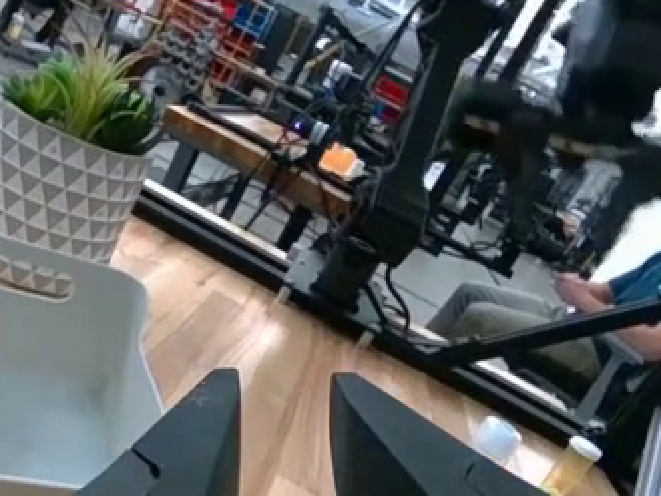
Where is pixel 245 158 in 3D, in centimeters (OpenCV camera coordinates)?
(-20.4, -21.1, 153.4)

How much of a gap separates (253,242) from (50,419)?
1.592 feet

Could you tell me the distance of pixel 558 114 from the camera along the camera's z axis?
1.639ft

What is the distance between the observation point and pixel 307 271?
78.7 cm

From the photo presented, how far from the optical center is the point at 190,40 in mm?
3707

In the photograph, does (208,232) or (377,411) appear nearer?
(377,411)

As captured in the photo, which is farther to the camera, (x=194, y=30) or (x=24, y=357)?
(x=194, y=30)

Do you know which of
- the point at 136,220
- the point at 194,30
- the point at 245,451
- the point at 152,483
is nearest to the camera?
the point at 152,483

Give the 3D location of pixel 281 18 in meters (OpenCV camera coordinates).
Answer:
(-0.291, -1.293, 3.742)

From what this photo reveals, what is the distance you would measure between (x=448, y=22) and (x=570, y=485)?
1.608 ft

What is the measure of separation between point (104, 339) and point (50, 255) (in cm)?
6.3

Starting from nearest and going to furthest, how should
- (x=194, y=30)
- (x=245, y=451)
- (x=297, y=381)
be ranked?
(x=245, y=451)
(x=297, y=381)
(x=194, y=30)

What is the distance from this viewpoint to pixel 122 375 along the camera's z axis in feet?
1.24

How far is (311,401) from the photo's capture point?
553 millimetres

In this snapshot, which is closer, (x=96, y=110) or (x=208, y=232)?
(x=96, y=110)

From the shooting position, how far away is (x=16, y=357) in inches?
14.62

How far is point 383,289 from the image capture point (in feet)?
2.75

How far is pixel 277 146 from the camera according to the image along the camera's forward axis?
5.275ft

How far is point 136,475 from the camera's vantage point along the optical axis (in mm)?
65

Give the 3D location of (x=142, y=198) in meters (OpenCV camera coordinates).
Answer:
(-0.235, -0.062, 0.786)

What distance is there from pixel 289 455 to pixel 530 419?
401 millimetres

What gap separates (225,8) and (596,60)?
3.57m

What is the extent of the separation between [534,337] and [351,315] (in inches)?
8.22
